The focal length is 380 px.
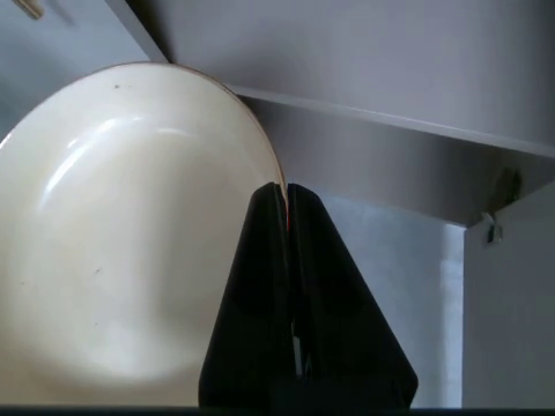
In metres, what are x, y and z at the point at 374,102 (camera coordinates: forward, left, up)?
(0.386, -0.096, 0.106)

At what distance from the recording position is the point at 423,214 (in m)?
0.65

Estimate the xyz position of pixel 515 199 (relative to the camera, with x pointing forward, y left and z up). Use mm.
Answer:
(489, -296, 11)

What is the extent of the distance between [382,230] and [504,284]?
0.29 metres

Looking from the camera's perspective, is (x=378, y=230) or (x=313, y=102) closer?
(x=313, y=102)

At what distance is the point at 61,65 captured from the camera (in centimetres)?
42.3

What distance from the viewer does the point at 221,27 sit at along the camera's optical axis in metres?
0.43

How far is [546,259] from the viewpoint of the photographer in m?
0.38

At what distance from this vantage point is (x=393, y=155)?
66.9 centimetres

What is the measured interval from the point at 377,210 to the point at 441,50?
0.41 m

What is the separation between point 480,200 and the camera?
0.60 meters

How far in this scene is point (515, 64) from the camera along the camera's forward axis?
1.197 feet

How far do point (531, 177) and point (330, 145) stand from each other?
319 millimetres

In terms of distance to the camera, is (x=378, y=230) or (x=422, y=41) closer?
(x=422, y=41)

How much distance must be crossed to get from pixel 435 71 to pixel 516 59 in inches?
2.77

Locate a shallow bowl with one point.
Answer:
[108,242]

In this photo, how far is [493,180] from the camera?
560 mm
